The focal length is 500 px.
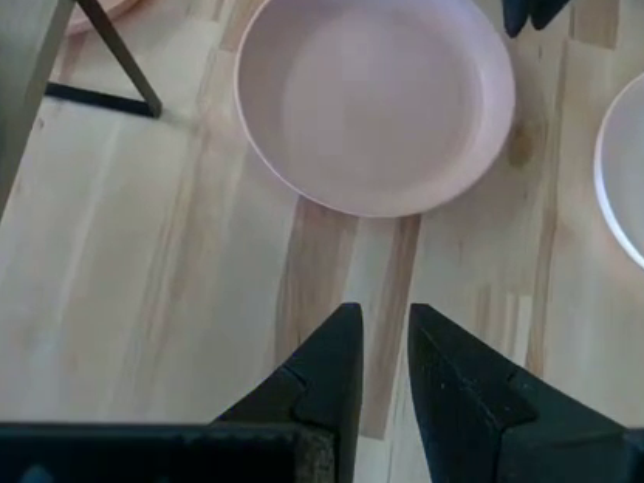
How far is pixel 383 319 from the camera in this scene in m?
0.34

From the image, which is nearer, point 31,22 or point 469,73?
point 31,22

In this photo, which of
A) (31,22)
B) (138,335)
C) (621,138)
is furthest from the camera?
(621,138)

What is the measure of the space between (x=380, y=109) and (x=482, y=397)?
32.9 cm

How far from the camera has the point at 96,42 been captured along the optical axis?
0.37 meters

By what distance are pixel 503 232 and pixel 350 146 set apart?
127 mm

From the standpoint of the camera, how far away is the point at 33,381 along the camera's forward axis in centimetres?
32.8

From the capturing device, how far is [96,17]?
0.25m

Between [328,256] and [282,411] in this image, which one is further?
[328,256]

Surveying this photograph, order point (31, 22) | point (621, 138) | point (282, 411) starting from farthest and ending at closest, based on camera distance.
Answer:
1. point (621, 138)
2. point (31, 22)
3. point (282, 411)

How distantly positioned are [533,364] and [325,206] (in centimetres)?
18.0

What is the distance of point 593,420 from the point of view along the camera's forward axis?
0.197ft

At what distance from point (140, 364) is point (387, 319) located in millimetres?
166

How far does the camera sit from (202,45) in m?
0.38

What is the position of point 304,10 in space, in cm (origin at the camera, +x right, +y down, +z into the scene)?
(-1.3, -17.6, 37.9)

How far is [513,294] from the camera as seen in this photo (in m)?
0.35

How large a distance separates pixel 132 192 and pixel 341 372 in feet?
1.04

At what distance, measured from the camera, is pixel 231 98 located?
1.212ft

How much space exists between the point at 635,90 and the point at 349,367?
39.5 centimetres

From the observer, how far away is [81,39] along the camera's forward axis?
1.226 feet

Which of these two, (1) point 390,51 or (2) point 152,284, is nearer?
(2) point 152,284

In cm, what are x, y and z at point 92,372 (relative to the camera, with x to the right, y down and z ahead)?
(-14.8, 8.5, 33.0)

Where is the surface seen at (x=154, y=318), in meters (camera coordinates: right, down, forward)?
(-0.111, 0.051, 0.338)
